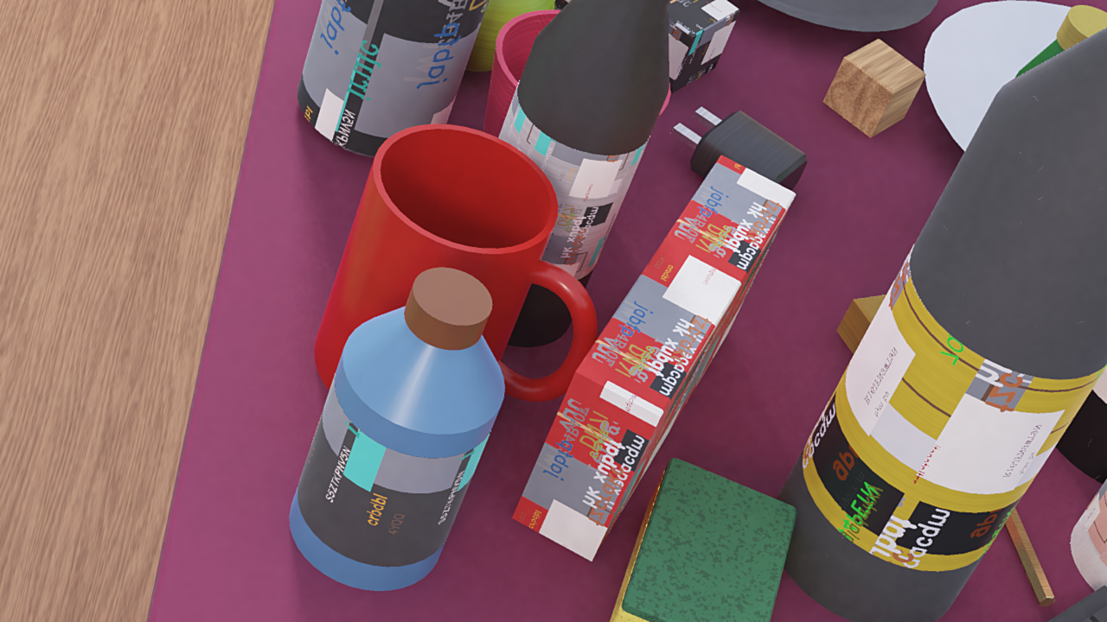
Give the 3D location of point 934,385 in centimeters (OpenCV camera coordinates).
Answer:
(14.7, 2.9, 88.8)

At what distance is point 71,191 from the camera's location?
2307mm

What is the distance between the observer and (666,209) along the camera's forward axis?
1.135 metres

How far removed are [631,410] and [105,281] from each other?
141.4 cm

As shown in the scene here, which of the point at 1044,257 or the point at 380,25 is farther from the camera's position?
the point at 380,25

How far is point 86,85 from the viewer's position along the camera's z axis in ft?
7.978

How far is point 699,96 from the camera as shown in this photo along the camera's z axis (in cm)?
121.2

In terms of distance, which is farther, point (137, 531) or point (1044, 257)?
point (137, 531)

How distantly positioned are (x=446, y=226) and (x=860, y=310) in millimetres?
215

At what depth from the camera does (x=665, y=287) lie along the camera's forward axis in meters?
0.948

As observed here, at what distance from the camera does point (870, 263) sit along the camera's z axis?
1.153 m

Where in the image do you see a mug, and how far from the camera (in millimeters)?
(464, 209), 985 millimeters

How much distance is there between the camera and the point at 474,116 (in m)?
1.143

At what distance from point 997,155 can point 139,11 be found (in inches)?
72.39

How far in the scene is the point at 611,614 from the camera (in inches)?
36.72

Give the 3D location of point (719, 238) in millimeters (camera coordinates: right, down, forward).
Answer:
(71, -31, 982)

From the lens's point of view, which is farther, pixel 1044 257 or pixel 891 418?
pixel 891 418

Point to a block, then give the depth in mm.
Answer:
(873, 88), 1216 mm

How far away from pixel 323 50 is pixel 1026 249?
375 millimetres
